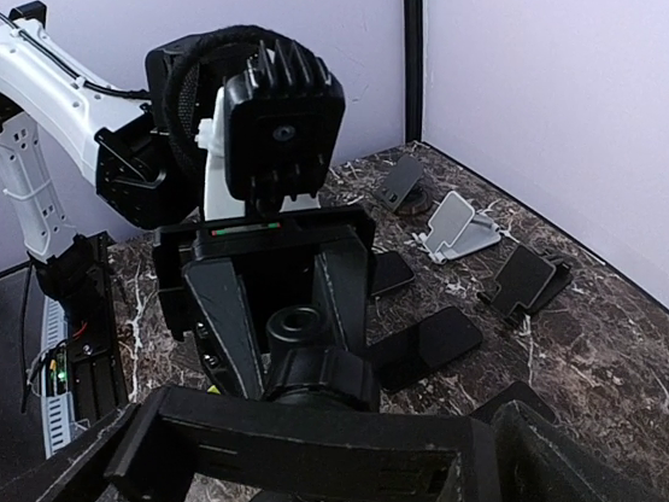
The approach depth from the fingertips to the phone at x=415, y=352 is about 29.8cm.
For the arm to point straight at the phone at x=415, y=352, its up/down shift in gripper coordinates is 25.9cm down.
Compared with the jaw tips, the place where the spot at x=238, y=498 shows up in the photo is lower.
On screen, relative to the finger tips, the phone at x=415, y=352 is higher.
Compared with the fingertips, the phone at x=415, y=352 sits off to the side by 11.5cm right.
